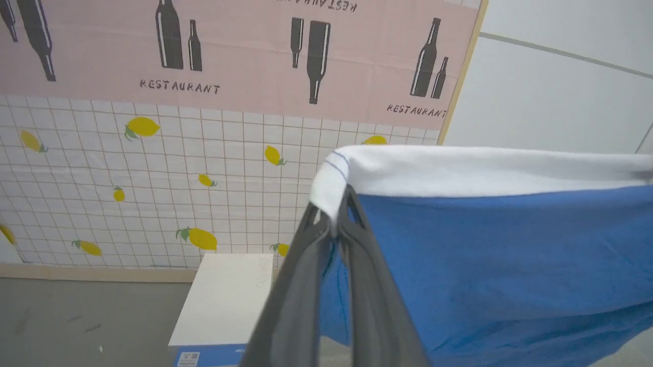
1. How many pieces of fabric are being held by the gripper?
One
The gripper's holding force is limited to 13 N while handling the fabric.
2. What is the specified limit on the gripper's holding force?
13 N
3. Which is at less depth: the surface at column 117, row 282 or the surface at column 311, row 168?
the surface at column 311, row 168
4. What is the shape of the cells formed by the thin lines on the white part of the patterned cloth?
Square
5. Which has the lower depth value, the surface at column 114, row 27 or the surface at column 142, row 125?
the surface at column 114, row 27
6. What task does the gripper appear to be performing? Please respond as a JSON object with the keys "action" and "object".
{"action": "holding up by the edge", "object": "blue and white fabric"}
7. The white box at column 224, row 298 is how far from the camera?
668 mm
